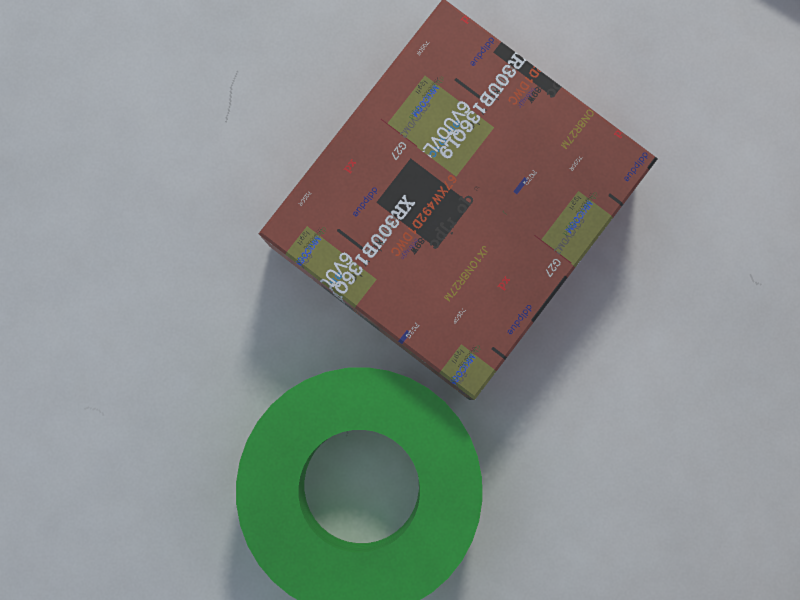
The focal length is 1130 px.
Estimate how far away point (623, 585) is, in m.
0.314
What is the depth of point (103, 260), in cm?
32.1
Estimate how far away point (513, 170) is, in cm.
29.5
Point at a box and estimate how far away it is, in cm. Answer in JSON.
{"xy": [457, 199], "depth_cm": 29.5}
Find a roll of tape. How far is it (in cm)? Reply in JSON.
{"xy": [291, 519], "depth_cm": 29.7}
